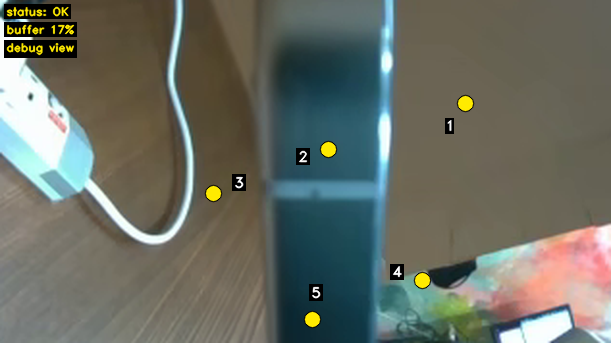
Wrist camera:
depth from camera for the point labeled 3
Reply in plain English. I'd say 73.2 cm.
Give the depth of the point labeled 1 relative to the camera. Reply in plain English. The depth is 89.1 cm.
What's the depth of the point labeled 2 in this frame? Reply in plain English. Roughly 4.7 cm from the viewpoint.
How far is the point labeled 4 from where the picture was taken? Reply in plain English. Its depth is about 256.3 cm.
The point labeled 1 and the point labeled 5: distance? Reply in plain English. My estimate is 87.6 cm.
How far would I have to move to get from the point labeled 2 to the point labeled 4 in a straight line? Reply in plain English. Somewhere around 260.3 cm.
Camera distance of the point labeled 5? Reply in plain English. 5.3 cm from the camera.
